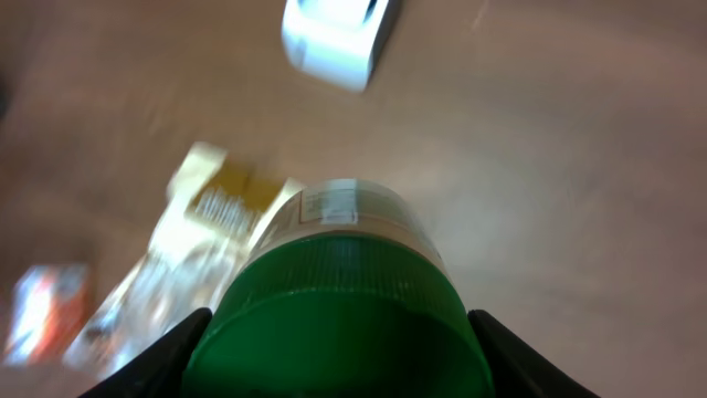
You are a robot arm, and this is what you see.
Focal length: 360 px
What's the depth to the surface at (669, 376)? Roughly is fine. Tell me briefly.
The surface at (669, 376) has a depth from the camera of 29 cm.
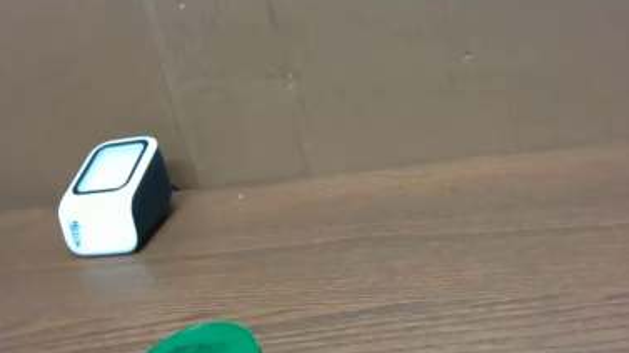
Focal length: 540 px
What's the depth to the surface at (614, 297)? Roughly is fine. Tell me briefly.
The surface at (614, 297) has a depth from the camera of 36 cm.
